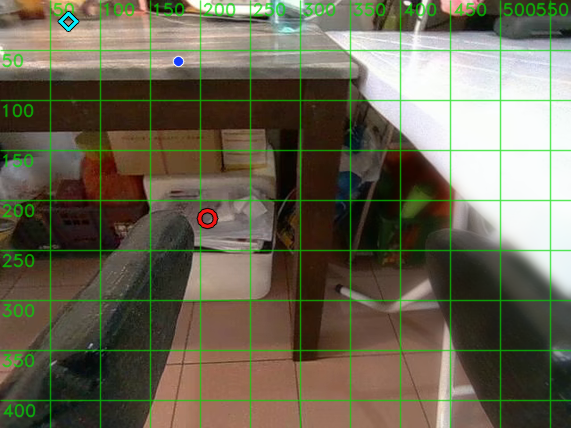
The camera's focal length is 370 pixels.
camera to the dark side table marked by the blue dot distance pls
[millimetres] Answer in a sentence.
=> The camera is separated from the dark side table marked by the blue dot by 466 mm.
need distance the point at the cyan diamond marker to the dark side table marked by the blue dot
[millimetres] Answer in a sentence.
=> Between the point at the cyan diamond marker and the dark side table marked by the blue dot, the distance is 496 mm.
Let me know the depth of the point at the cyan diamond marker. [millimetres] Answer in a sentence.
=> From where the picture was taken, the point at the cyan diamond marker is about 771 mm away.
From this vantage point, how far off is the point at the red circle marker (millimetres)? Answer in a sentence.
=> Seen from the camera, the point at the red circle marker lies at a depth of 933 mm.
